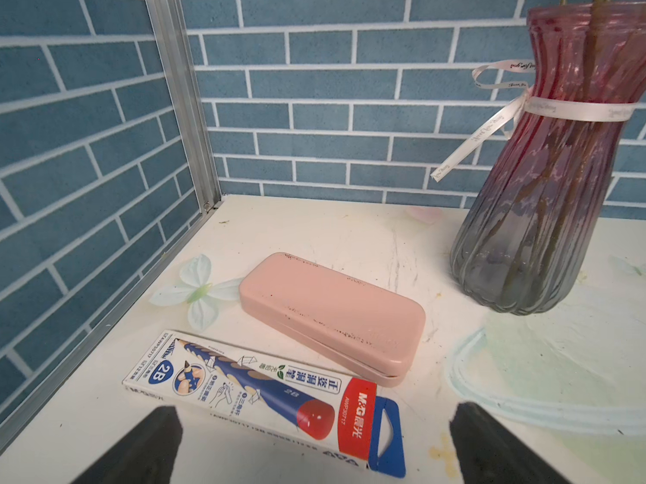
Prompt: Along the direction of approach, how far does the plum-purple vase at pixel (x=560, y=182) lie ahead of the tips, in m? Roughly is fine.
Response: Roughly 0.14 meters

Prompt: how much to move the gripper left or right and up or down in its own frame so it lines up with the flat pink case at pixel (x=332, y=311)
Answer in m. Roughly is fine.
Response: Right: 0.01 meters; down: 0.07 meters

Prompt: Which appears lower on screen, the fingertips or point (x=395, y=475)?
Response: Point (x=395, y=475)

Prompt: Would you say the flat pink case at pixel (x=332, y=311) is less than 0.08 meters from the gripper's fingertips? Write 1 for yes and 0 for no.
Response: 0

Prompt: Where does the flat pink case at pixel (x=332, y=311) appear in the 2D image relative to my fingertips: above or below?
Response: Above

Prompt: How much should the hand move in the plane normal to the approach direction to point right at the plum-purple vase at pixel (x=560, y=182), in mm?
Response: Right: 175 millimeters; up: 32 millimeters

